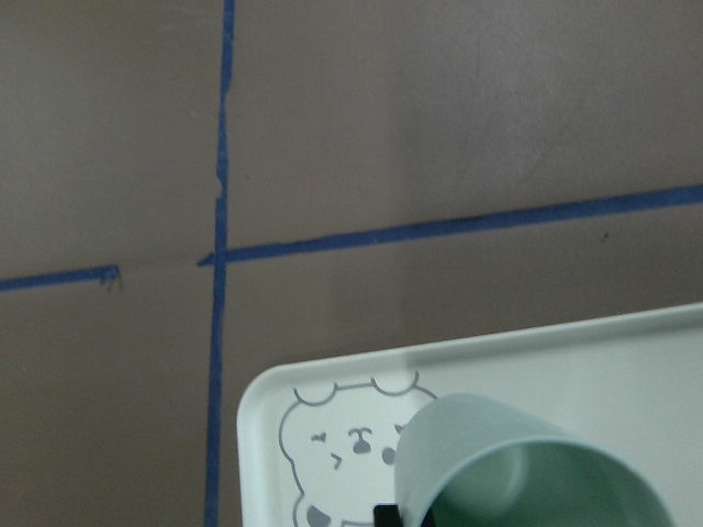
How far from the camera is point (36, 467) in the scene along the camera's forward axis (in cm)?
36.7

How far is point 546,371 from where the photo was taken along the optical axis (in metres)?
0.268

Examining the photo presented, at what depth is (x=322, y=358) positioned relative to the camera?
312mm

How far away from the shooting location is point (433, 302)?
0.297 meters

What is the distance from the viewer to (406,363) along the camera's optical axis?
0.958 feet

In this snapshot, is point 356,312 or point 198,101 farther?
point 198,101

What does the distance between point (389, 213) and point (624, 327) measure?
0.145m

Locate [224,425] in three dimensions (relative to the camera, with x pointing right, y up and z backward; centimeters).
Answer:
(-8.2, -10.5, -32.4)

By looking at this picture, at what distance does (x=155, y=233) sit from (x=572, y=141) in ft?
0.947

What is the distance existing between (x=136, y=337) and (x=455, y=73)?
283 mm

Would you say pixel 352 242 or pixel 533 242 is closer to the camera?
pixel 533 242

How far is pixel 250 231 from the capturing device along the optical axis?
349mm

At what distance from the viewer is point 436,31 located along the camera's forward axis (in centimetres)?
33.5

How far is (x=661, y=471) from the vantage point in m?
0.244

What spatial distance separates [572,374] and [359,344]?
0.118m

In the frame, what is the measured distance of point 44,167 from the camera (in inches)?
16.92

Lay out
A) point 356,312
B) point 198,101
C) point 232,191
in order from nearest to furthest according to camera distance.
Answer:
point 356,312, point 232,191, point 198,101

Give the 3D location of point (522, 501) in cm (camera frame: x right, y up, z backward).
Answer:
(7.8, -11.1, -23.4)

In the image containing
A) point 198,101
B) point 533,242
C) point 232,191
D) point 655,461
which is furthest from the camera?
point 198,101

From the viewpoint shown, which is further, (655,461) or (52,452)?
(52,452)

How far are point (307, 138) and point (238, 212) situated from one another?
0.070m

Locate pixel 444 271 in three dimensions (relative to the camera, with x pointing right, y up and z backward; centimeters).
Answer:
(5.4, -0.6, -29.9)

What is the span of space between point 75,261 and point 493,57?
0.340 m
